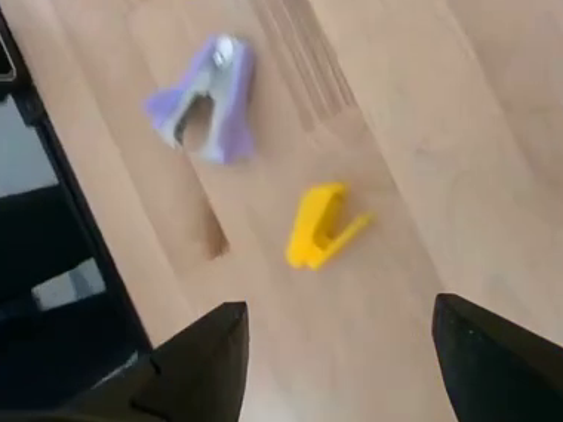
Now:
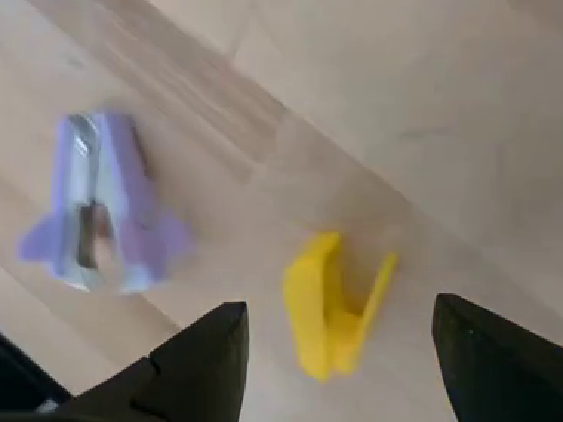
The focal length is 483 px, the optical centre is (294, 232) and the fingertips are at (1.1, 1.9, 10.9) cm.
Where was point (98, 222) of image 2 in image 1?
[202, 110]
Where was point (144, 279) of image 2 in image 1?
[218, 158]
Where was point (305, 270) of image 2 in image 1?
[320, 196]
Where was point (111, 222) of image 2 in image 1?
[213, 115]
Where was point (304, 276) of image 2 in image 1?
[317, 199]
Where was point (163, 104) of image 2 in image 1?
[282, 59]
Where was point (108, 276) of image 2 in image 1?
[188, 145]
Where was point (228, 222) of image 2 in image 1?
[284, 151]
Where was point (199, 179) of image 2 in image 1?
[278, 116]
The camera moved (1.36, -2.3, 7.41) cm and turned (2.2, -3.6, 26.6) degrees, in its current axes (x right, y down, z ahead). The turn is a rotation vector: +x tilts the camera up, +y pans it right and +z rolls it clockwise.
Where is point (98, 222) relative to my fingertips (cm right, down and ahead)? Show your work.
Match in image 1: (202, 110)
Lens distortion: small
Without the rotation = (202, 110) rotated by (-2.2, 3.6, -26.6) degrees = (193, 176)
Shift in x = 193 - 98 = 95 px
Pixels from centre = 193 - 294 = -101 px
Depth = (focal length * move right - pixels from centre * move ahead) / shift = (483 * 1.36 - (-101) * 7.41) / 95 = (656.88 - (-748.41)) / 95 = 1405.29 / 95 = 14.8 cm
Right of the camera = (x - centre x) * depth / focal length = (98 - 294) * 14.8 / 483 = -6.0 cm
Down from the camera = (y - centre y) * depth / focal length = (222 - 232) * 14.8 / 483 = -0.3 cm
Offset = (right, down, depth) - fingertips = (-6.0, -0.3, 14.8) - (1.1, 1.9, 10.9) = (-7.1, -2.2, 3.9) cm
Between the fingers? no
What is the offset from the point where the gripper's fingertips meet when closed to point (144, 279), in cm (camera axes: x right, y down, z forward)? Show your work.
Match in image 1: (218, 158)
Lens distortion: small
Without the rotation = (218, 158) rotated by (-2.2, 3.6, -26.6) degrees = (228, 211)
Shift in x = 228 - 144 = 84 px
Pixels from centre = 228 - 294 = -66 px
Depth = (focal length * move right - pixels from centre * move ahead) / shift = (483 * 1.36 - (-66) * 7.41) / 84 = (656.88 - (-489.06)) / 84 = 1145.94 / 84 = 13.6 cm
Right of the camera = (x - centre x) * depth / focal length = (144 - 294) * 13.6 / 483 = -4.2 cm
Down from the camera = (y - centre y) * depth / focal length = (279 - 232) * 13.6 / 483 = 1.3 cm
Offset = (right, down, depth) - fingertips = (-4.2, 1.3, 13.6) - (1.1, 1.9, 10.9) = (-5.3, -0.6, 2.7) cm
Between the fingers? no
